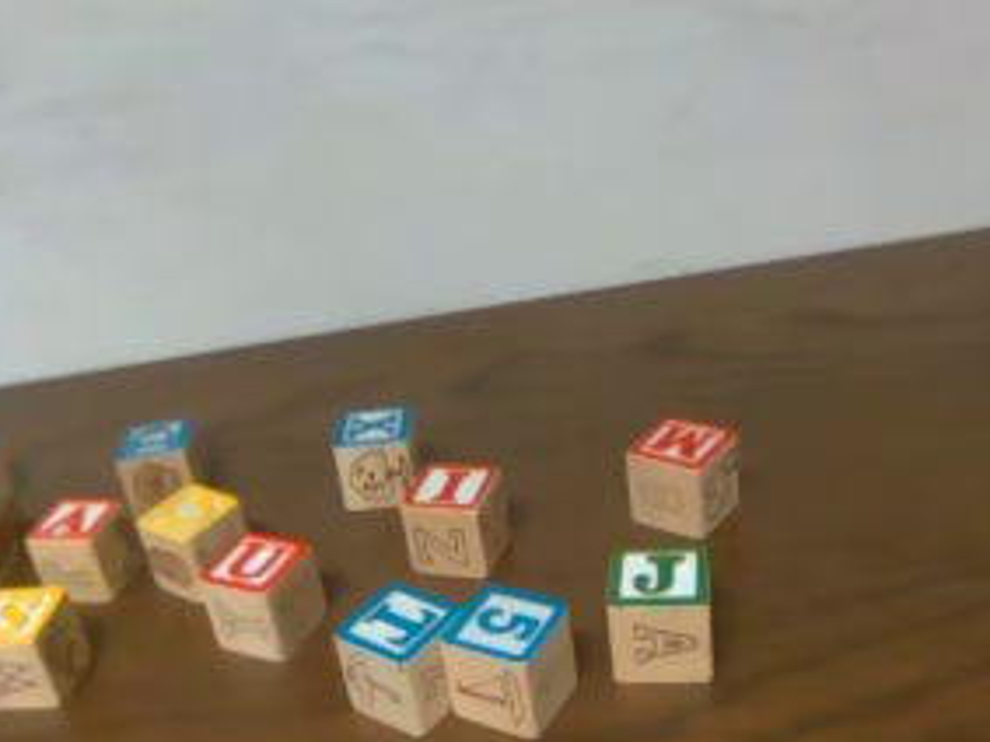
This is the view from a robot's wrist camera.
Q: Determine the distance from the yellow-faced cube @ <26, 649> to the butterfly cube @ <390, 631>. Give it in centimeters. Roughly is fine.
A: 13 cm
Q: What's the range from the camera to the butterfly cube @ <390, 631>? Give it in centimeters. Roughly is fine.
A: 34 cm
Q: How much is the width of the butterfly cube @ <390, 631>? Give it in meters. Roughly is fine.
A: 0.03 m
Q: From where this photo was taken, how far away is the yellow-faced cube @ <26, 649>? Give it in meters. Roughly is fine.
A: 0.37 m
